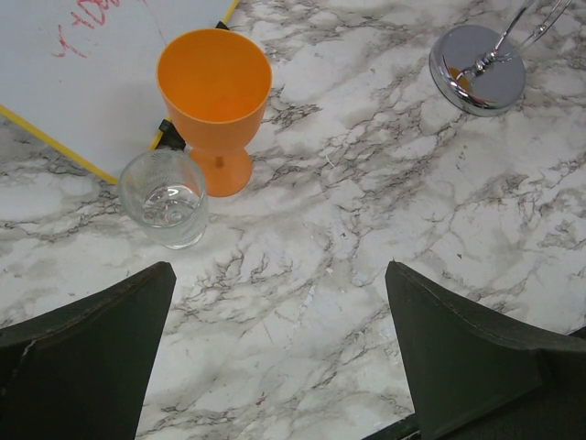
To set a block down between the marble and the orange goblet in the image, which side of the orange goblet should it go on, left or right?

right

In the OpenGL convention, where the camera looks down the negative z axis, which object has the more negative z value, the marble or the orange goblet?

the marble

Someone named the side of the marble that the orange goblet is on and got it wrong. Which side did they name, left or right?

right

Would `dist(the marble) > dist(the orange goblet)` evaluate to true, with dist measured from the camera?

yes

